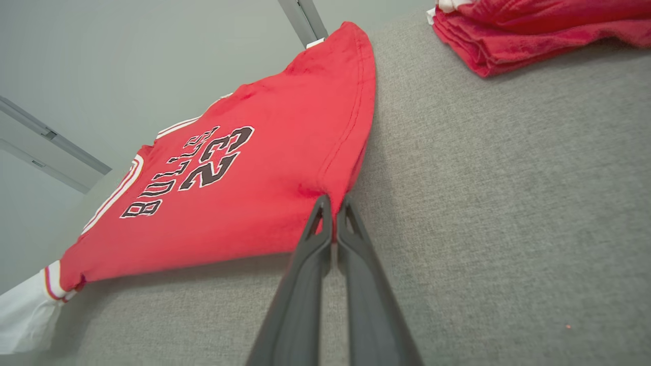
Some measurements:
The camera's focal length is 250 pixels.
distance camera the shorts located at (534, 30)
a. 6 inches b. 11 inches c. 3 inches d. 21 inches
a.
Please report the distance between the lens and the spot at (363, 97).
a. 4 inches b. 8 inches
b.
Check whether the distance from the camera to the garment located at (285, 152) exceeds 15 inches.
a. No b. Yes
a.
Depth to the spot at (424, 168), please.
a. 6 inches b. 4 inches
a.
From where this photo was taken, how far away is the spot at (408, 300)?
a. 23 inches b. 2 inches c. 10 inches d. 5 inches
d.
Along the viewing direction, how far away is the spot at (533, 183)? Roughly is fine.
5 inches.
